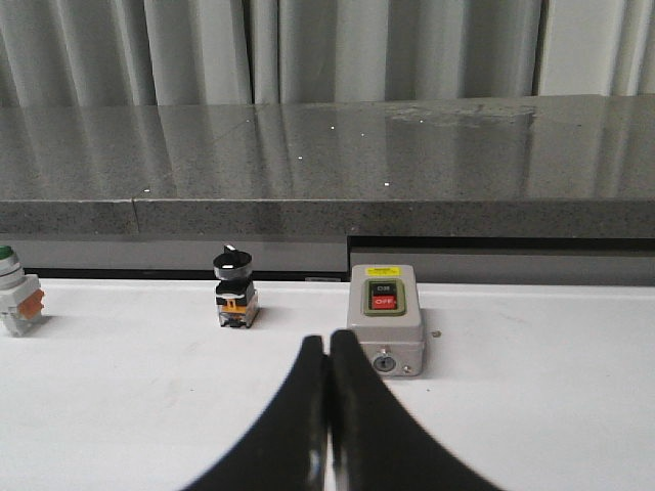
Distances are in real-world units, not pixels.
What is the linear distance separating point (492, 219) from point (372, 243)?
123mm

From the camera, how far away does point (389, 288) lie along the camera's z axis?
420mm

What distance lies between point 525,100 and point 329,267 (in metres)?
0.64

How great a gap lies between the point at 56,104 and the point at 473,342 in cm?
111.3

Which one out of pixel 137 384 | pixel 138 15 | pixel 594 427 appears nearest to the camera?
pixel 594 427

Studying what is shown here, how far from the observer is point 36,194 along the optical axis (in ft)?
1.79

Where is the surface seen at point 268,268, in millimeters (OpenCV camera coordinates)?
(-61, 38, 552)

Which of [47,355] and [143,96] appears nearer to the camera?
[47,355]

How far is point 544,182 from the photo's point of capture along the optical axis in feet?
1.71

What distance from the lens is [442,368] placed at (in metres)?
0.41

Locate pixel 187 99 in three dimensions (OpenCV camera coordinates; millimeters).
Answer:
(-300, -295, 1115)

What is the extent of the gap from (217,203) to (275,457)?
1.505 ft

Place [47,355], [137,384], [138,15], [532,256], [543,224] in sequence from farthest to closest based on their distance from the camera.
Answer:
[138,15], [532,256], [543,224], [47,355], [137,384]

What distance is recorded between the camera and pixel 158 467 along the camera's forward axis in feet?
1.08

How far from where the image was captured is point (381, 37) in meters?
1.00

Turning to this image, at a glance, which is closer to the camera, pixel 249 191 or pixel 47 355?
pixel 47 355

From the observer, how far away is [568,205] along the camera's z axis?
470 millimetres

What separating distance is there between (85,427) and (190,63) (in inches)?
35.00

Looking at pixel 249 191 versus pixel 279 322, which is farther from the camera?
pixel 249 191

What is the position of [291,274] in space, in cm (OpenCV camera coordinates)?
(-3.6, 4.5, 55.2)

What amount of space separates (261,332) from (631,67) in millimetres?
891

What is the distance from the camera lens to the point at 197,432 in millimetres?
355

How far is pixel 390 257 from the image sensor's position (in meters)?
0.53
